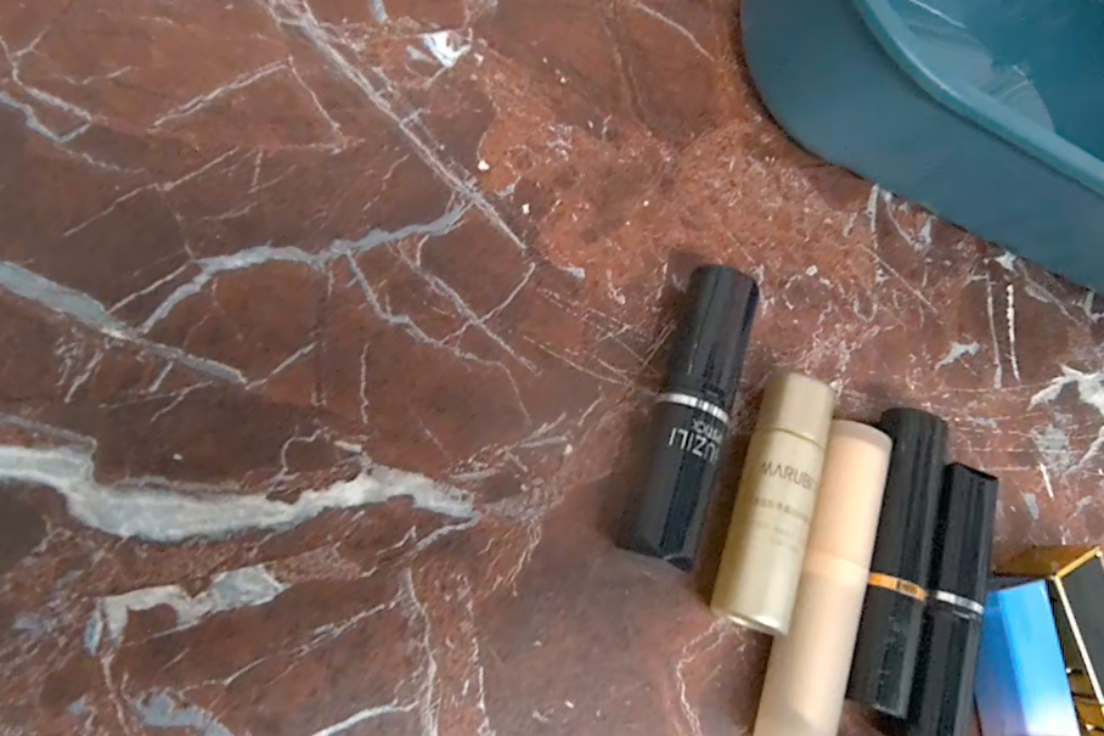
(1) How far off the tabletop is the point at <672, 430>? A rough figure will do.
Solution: It's 17 mm up.
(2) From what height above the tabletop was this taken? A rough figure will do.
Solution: It's 201 mm up.
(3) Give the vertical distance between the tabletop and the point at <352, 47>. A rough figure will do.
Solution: Its height is 0 mm.
